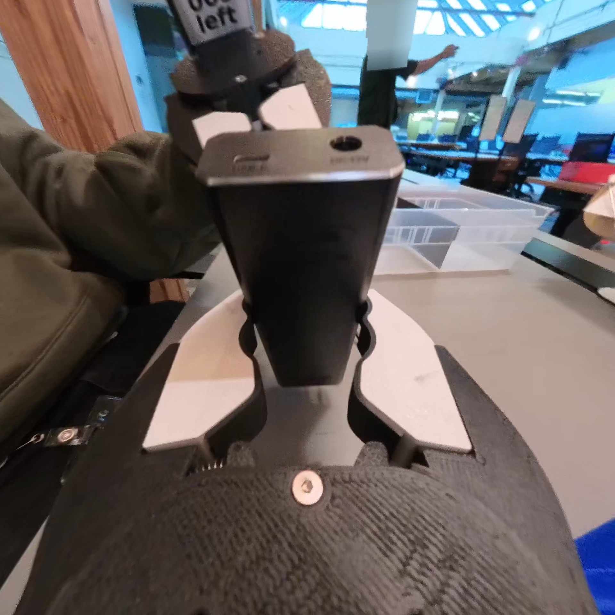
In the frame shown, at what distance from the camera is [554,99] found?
4.886m

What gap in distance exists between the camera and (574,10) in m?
4.372

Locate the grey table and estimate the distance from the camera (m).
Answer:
(482,332), 0.293 m

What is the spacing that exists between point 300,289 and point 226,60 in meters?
0.151

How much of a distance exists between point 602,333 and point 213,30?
469 mm

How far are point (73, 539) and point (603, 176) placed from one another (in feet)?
8.765

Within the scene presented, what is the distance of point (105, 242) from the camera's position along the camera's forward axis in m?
0.283

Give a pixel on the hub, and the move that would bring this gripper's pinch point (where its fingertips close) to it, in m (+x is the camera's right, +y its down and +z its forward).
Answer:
(299,259), offset (-0.003, -0.008, -0.061)

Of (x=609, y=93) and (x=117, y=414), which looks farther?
(x=609, y=93)

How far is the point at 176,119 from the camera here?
5.46 inches

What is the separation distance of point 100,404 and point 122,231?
0.177 metres

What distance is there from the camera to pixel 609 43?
437.1 centimetres

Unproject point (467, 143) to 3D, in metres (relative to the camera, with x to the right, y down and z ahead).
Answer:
(2.809, -2.881, 4.520)

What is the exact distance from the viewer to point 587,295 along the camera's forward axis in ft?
1.234

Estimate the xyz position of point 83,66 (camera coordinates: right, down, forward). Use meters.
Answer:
(-0.512, -0.549, 0.589)

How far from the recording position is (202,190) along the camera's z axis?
0.064m

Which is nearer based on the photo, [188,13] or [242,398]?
[242,398]

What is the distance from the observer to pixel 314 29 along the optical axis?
4.813 meters

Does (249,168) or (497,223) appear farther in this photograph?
(497,223)
